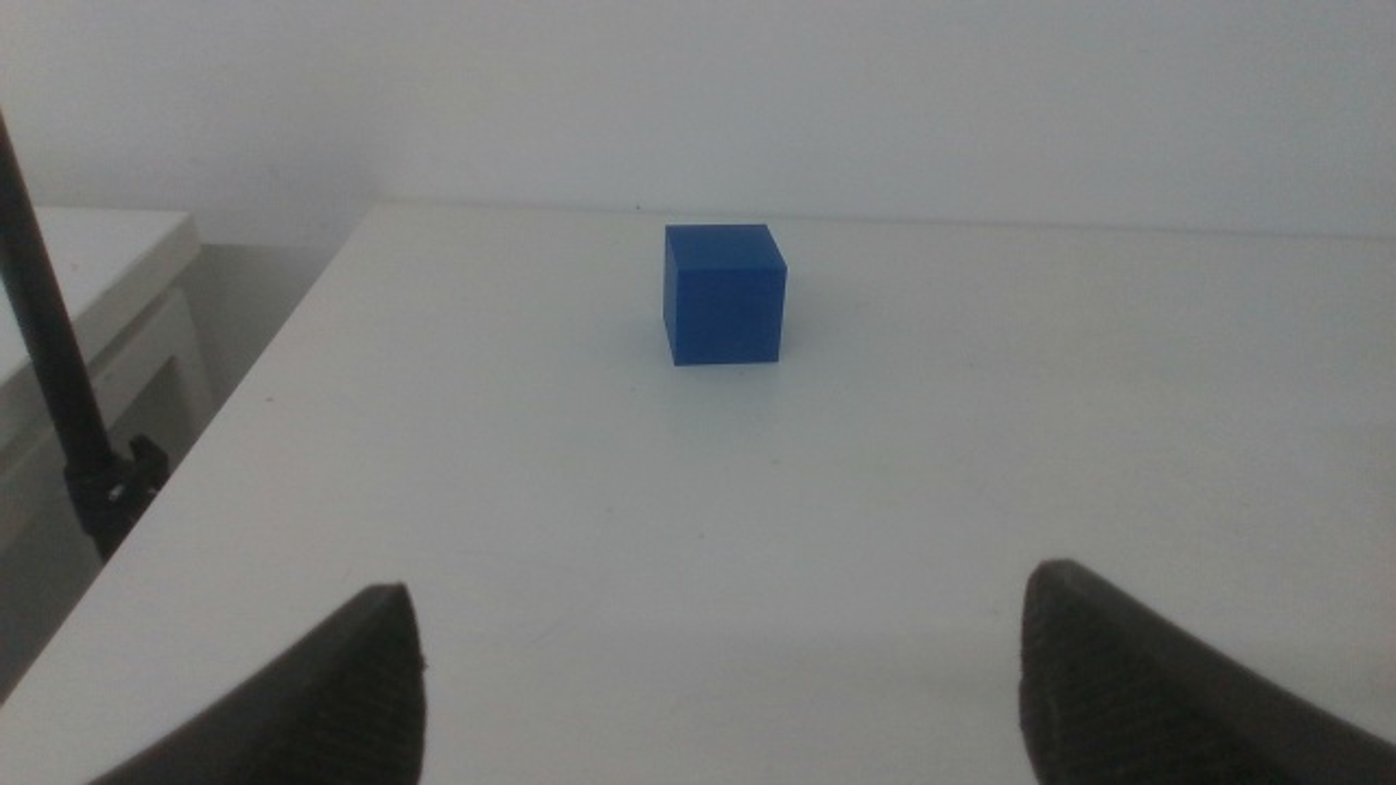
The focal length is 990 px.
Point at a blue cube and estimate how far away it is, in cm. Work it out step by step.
Location: (725, 264)
Endpoints: (725, 225), (725, 363)
Span in the image = 363 - 225 = 138 px
Actual span ~ 6.7 cm
Distance = focal length * actual span / span in the image = 990 * 6.7 / 138 = 48.1 cm
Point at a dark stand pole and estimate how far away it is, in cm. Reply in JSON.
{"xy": [114, 482], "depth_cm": 47.0}
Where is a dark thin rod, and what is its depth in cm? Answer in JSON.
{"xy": [31, 284], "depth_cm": 41.8}
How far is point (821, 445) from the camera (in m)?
0.424
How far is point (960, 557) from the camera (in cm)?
36.4
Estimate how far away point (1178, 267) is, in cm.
58.6
